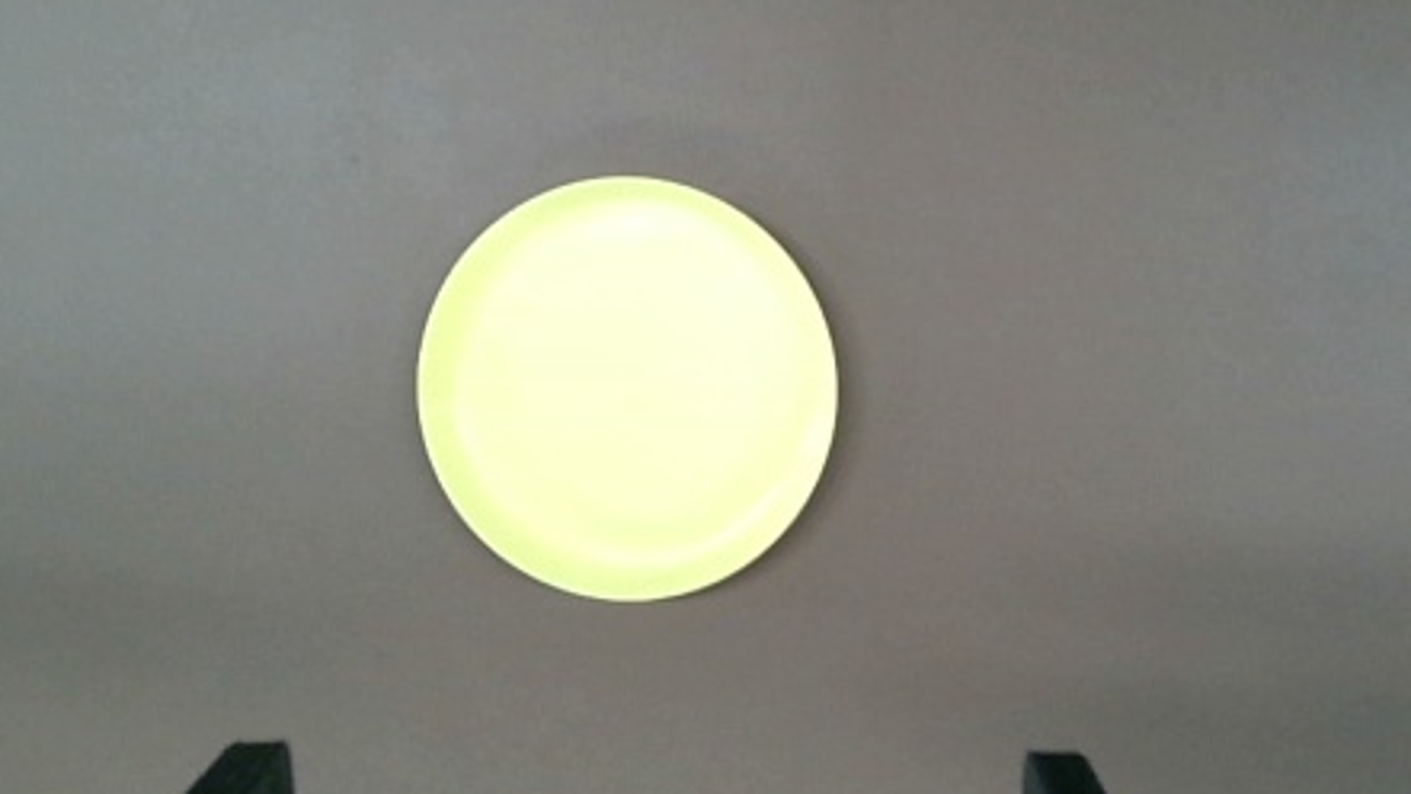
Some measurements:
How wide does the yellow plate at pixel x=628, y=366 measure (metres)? approximately 0.186 m
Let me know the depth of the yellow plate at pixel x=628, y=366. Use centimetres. approximately 55.5 cm
